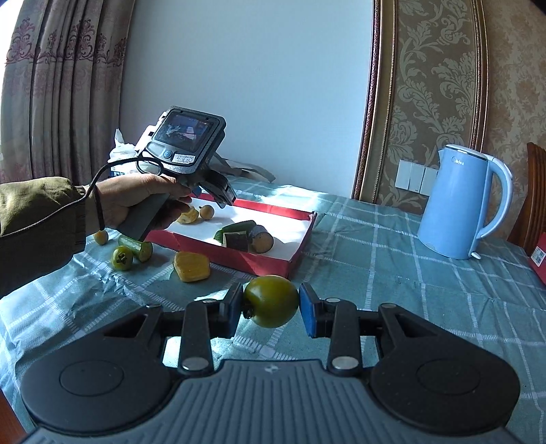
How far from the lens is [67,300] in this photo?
0.235 meters

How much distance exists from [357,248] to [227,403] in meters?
0.436

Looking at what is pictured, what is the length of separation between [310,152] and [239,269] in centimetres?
64.2

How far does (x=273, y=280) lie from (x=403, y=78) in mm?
782

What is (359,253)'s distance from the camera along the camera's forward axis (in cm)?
43.0

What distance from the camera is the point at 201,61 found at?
894mm

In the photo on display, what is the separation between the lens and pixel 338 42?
0.684m

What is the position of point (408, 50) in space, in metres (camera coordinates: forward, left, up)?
(0.559, -0.425, 0.546)

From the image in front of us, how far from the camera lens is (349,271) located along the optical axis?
0.375 metres

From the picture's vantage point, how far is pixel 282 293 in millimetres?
129

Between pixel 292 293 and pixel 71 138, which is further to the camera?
pixel 71 138

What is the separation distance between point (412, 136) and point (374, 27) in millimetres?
372

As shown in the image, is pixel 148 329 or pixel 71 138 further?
pixel 71 138

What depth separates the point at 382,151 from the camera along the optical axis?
0.706 m

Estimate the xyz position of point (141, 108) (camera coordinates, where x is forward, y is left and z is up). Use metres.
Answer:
(1.081, 0.662, 0.607)

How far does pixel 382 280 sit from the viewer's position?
356 mm

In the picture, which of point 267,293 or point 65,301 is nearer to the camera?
point 267,293
